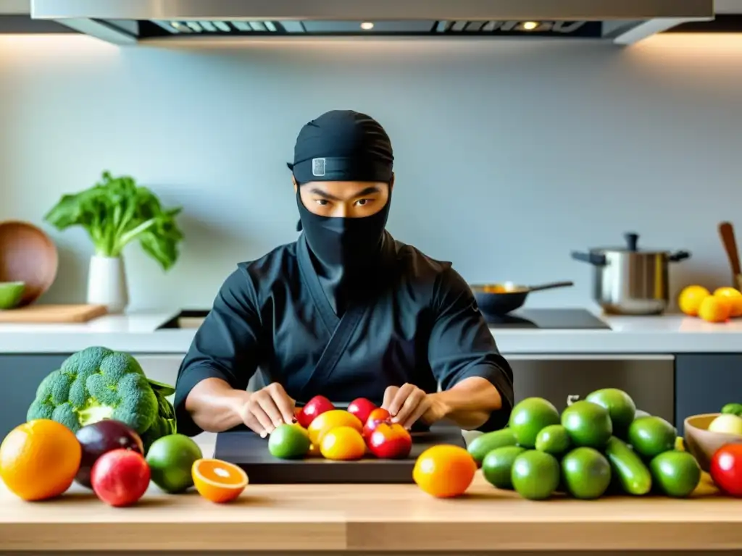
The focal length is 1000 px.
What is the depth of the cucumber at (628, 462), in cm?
147.7
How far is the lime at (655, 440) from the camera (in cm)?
151.1
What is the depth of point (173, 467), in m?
1.494
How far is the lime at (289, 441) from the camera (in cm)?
158.7
